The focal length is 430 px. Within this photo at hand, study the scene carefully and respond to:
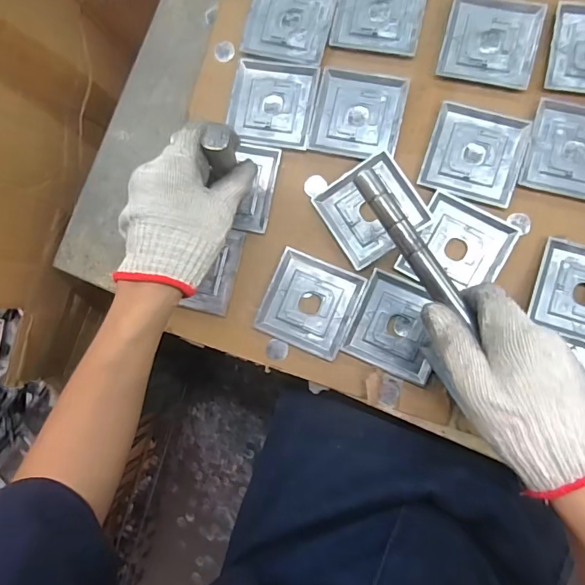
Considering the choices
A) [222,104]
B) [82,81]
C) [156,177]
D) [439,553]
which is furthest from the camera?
[82,81]

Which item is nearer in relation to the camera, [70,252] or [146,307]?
[146,307]

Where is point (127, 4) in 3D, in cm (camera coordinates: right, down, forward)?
(-24.0, -41.9, 62.6)

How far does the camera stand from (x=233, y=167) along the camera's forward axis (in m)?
0.390

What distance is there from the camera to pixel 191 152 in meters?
0.344

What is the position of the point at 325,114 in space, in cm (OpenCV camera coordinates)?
(3.4, -18.6, 45.1)

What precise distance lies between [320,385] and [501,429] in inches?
7.64

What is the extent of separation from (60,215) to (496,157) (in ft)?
1.612

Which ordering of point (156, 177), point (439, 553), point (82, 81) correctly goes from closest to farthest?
1. point (156, 177)
2. point (439, 553)
3. point (82, 81)

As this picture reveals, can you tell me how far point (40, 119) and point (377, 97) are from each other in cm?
41.5

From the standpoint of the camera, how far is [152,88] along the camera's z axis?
19.14 inches

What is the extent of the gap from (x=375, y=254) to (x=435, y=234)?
0.204 feet

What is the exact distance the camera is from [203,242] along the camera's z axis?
0.356 m

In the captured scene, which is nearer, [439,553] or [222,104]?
[439,553]

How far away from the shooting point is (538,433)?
0.267 meters

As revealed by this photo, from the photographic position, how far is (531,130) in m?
0.423

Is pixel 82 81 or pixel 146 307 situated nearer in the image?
pixel 146 307

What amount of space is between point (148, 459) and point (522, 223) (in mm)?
929

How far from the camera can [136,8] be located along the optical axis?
25.01 inches

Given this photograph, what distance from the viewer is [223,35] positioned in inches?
18.65

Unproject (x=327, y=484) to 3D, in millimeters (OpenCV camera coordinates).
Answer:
(36, 201, 452)

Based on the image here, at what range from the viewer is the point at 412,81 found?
1.454 feet

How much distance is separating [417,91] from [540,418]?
0.335 meters
